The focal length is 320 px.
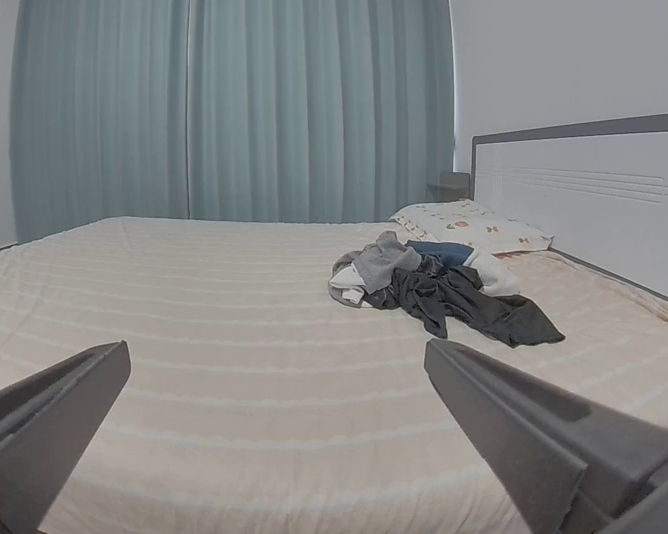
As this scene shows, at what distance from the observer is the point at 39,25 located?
4.418 ft

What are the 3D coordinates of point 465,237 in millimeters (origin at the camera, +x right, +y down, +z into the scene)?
(460, -89, 1111)

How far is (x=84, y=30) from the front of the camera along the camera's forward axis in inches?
56.40

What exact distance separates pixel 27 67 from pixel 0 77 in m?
0.25

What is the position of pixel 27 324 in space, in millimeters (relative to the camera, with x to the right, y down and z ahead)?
(-605, 157, 485)

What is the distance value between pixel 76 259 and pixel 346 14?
1960mm

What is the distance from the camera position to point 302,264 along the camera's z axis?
3.386ft

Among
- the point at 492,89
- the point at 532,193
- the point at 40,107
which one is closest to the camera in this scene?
the point at 532,193

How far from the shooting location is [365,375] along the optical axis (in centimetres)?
52.4

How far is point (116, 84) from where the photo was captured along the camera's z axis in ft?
5.27

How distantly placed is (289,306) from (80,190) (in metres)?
2.11

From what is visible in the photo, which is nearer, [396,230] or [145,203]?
[396,230]

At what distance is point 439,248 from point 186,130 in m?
1.69

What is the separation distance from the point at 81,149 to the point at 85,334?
6.621 ft

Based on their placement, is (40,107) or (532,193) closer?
(532,193)

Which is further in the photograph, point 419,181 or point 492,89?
point 419,181

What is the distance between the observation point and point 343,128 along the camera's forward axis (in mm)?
1836

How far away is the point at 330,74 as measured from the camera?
1720 millimetres

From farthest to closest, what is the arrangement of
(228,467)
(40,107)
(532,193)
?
1. (40,107)
2. (532,193)
3. (228,467)

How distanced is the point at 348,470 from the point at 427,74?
6.809ft

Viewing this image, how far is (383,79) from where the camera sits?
1757 mm

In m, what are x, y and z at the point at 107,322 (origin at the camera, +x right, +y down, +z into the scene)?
(-0.454, 0.136, 0.571)

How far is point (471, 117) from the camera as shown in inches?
64.57
